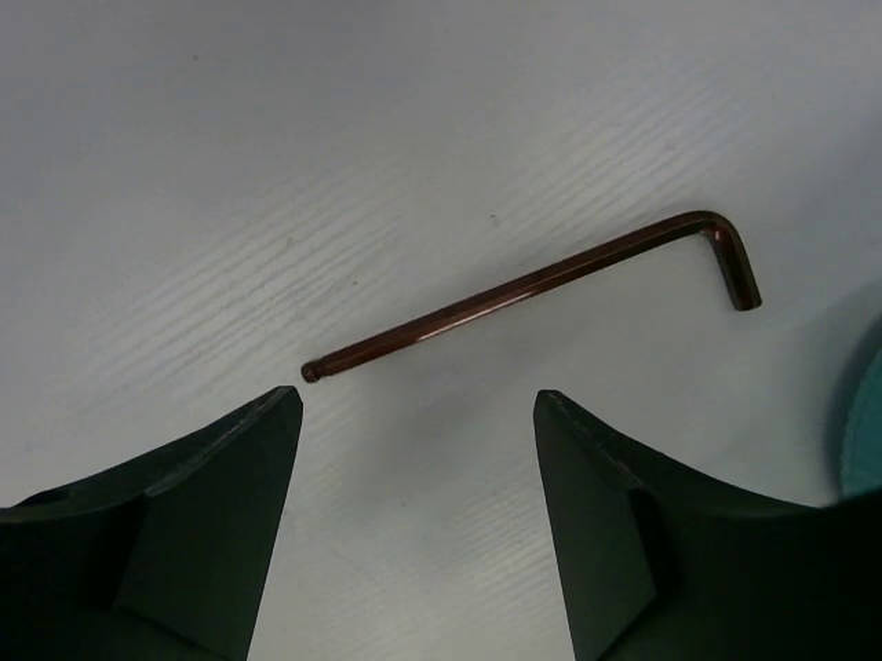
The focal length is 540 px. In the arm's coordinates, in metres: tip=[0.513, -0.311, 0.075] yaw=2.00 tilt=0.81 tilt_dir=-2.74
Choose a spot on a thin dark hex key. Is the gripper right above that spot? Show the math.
Thin dark hex key: pixel (709, 223)
Spot straight below the gripper: (416, 377)
Gap right in the picture ≈ 0.098 m
Gap up in the picture ≈ 0.054 m
Picture right, in the arm's axes = (cos(yaw), sin(yaw)) = (cos(2.00), sin(2.00)) = (-0.416, 0.909)
Picture up, in the arm's axes = (-sin(yaw), cos(yaw)) = (-0.909, -0.416)
Move = gap right × picture right + gap up × picture up = 0.098 × (-0.416, 0.909) + 0.054 × (-0.909, -0.416) = (-0.090, 0.067) m
New position = tip + move = (0.513, -0.311) + (-0.090, 0.067) = (0.423, -0.244) m
Length of the move = √((-0.090)² + 0.067²) = 0.112 m
Lined up (within 0.02 m)? 0.112 ≥ 0.02, so no
